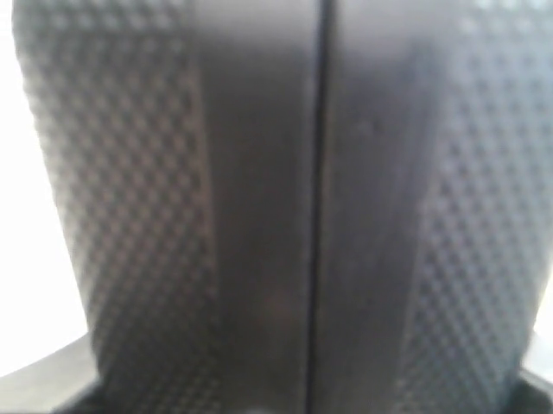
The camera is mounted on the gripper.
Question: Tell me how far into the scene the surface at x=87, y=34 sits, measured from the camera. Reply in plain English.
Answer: I'd say 4.7 centimeters.

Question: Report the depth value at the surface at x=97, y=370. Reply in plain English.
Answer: The depth is 6.6 centimeters.

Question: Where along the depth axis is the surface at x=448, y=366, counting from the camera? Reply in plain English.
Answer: 6.3 centimeters or so.

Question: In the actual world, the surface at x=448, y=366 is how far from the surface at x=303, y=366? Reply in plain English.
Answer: Looks like 2.1 centimeters.

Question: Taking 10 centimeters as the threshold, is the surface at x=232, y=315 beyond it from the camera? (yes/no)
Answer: No

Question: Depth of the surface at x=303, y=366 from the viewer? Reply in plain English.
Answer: Around 6.2 centimeters.

